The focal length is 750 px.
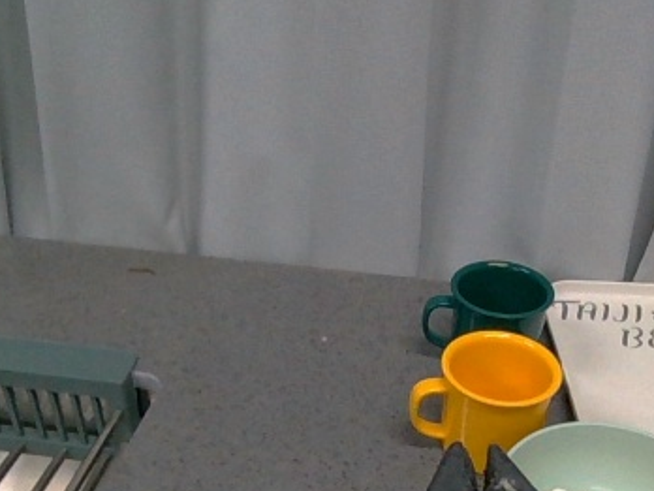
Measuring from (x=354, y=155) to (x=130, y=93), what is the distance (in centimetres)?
19.6

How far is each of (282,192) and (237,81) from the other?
0.334ft

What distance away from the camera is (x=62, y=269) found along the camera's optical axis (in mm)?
715

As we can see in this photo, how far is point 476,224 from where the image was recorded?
0.670 m

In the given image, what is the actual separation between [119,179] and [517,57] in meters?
0.368

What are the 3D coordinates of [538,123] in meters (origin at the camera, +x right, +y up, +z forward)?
(0.173, 0.100, 0.615)

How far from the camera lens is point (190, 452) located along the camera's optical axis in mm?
493

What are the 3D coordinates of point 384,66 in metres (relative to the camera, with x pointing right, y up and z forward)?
(0.047, 0.141, 0.614)

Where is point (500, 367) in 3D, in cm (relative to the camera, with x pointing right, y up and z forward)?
(11.7, -8.2, 49.1)

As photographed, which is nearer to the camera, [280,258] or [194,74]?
[194,74]

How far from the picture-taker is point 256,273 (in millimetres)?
710

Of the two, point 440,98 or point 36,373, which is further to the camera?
point 440,98

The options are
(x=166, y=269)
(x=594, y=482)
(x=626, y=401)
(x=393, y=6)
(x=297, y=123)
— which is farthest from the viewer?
(x=166, y=269)

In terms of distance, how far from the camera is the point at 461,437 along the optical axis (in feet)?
1.518

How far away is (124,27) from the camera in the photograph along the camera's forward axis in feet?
2.103

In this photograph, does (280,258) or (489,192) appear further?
(280,258)

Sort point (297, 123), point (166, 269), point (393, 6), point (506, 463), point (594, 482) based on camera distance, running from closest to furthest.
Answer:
point (506, 463)
point (594, 482)
point (393, 6)
point (297, 123)
point (166, 269)

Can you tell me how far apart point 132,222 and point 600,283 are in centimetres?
43.8

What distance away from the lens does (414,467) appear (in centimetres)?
47.8

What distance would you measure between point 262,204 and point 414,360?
0.210 meters

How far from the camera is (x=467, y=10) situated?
593 millimetres

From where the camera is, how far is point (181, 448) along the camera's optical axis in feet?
1.632

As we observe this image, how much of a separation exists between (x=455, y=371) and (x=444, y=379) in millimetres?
22
